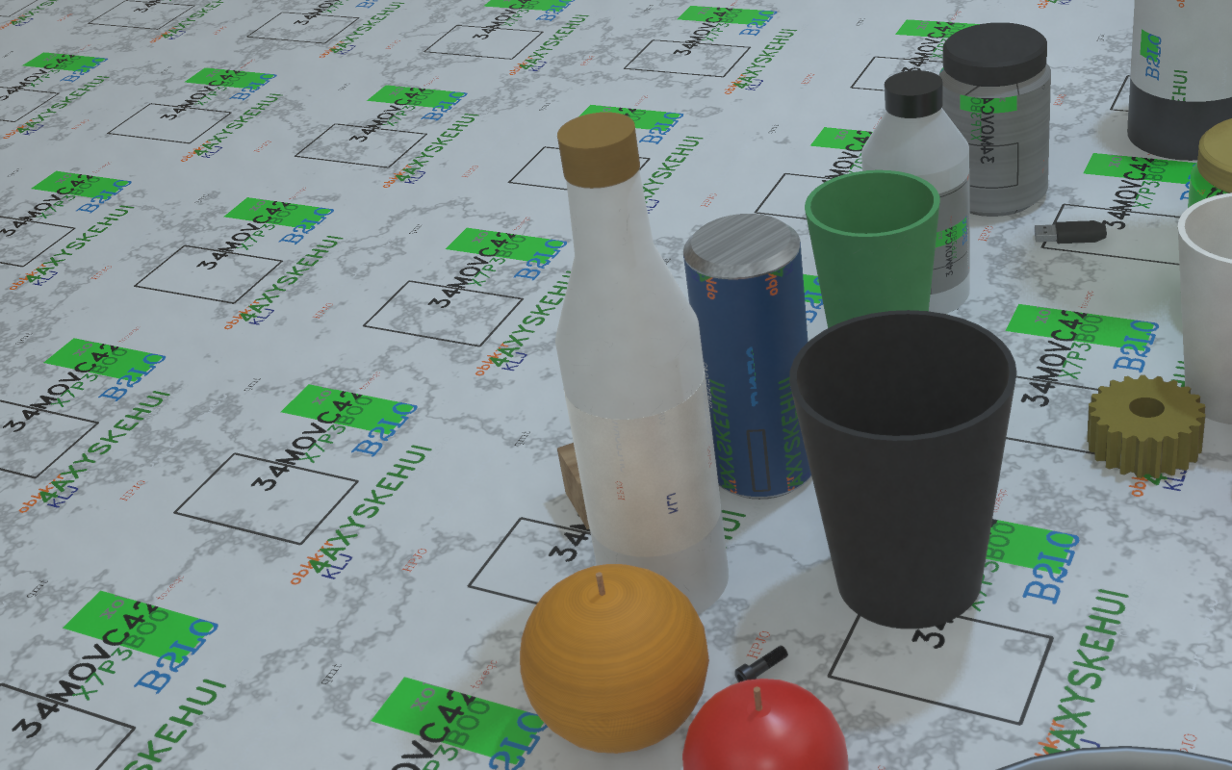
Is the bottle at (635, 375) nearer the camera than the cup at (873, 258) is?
Yep.

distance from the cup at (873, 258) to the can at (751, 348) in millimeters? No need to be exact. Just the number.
102

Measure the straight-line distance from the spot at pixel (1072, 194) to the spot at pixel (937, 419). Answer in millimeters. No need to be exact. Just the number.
326

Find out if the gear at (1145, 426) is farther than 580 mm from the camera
Yep.

